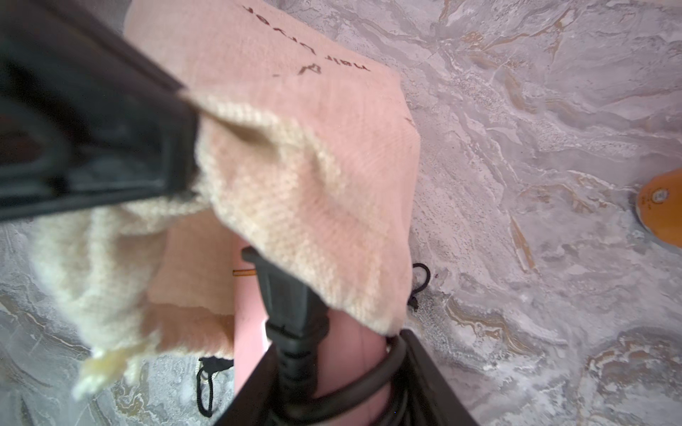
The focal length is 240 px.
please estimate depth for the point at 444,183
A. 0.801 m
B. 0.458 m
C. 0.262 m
C. 0.262 m
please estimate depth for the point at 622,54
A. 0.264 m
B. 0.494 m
A. 0.264 m
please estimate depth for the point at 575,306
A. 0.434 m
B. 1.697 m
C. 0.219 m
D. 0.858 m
C. 0.219 m
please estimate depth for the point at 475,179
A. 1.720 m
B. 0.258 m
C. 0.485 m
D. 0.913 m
B. 0.258 m
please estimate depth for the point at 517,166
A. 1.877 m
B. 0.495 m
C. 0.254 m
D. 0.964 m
C. 0.254 m
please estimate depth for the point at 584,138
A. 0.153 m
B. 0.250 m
B. 0.250 m
